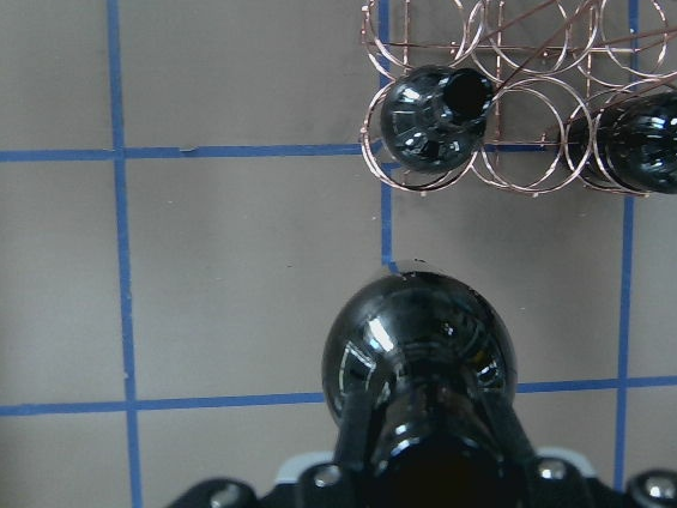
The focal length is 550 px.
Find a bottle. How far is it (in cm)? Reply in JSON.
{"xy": [435, 107], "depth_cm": 27.8}
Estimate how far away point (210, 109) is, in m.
0.50
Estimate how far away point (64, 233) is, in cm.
50.6
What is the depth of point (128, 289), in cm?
51.4
